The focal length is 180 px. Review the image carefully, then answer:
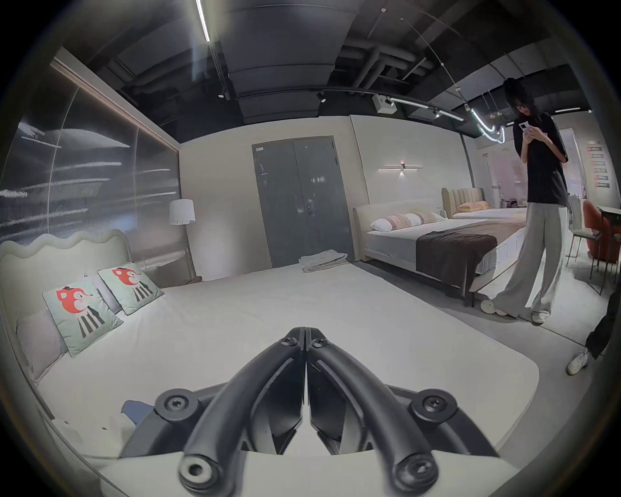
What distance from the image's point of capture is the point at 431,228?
193.7 cm

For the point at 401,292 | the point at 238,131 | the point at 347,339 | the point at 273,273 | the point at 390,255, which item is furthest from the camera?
the point at 238,131

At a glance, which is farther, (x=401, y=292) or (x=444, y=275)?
(x=444, y=275)

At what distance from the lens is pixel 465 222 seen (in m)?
2.073

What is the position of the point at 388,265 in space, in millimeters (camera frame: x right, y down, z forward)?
(1177, 236, 2625)

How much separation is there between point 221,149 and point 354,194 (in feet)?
8.093

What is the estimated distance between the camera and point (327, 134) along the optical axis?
290.5cm

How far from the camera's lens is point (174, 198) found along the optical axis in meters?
2.391

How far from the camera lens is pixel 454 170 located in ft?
11.163

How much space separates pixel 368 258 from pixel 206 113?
4.068 metres

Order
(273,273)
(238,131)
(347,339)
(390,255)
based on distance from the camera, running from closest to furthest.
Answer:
1. (347,339)
2. (273,273)
3. (390,255)
4. (238,131)

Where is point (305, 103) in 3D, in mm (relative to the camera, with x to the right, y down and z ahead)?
(-78, -2382, 2378)

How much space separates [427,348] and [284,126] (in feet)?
11.484

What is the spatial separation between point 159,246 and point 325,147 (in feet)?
9.973

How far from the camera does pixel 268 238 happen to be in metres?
2.941

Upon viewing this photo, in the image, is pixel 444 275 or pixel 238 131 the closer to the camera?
pixel 444 275

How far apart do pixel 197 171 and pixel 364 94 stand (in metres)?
3.704

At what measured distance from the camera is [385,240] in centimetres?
232.6

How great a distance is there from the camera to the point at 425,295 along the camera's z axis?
1.501 metres

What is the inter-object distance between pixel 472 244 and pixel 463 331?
3.753 ft

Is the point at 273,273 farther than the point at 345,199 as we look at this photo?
No

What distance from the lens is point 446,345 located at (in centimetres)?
30.6

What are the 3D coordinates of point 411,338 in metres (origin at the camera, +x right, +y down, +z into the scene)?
(0.246, 0.217, 0.372)
